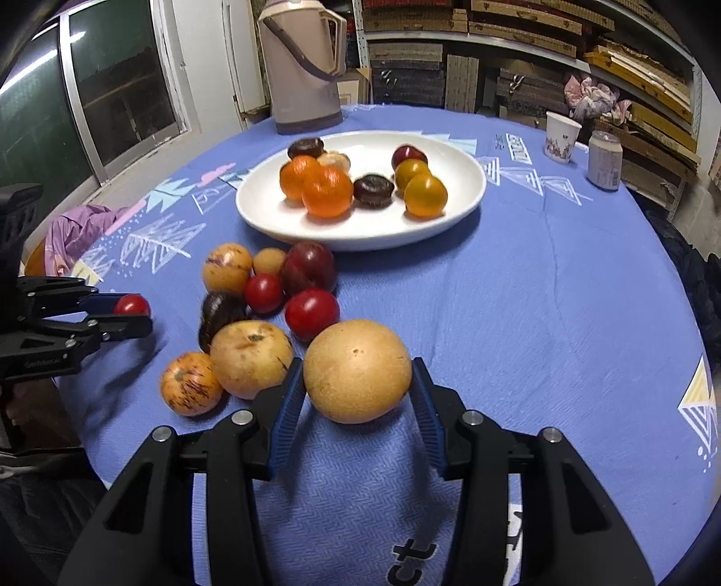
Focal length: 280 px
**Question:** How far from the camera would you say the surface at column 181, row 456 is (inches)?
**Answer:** 2.3 in.

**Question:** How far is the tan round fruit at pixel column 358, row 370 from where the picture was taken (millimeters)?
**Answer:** 99 mm.

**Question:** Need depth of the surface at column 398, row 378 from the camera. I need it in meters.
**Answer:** 0.102 m.

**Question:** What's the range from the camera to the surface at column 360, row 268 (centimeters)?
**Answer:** 21.4 cm.

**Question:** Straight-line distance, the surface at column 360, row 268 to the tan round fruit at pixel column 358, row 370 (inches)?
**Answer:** 4.9 in.

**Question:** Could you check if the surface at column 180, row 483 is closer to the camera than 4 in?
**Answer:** Yes.

